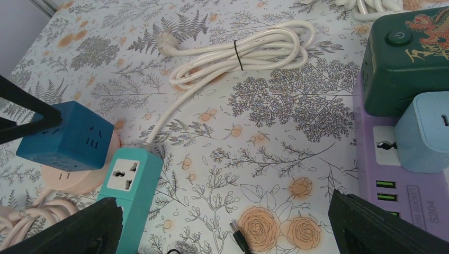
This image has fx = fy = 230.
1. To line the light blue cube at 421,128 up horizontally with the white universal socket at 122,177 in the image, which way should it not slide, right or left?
right
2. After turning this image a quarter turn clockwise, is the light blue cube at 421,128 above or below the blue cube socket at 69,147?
below
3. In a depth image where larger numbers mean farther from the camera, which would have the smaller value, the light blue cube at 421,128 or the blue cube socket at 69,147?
the light blue cube
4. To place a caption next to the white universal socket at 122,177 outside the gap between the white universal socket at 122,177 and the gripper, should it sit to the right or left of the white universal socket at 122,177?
left
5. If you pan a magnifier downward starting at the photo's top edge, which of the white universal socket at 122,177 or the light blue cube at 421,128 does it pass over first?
the light blue cube
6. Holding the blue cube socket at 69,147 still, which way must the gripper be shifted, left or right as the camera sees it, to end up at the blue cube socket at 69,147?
left
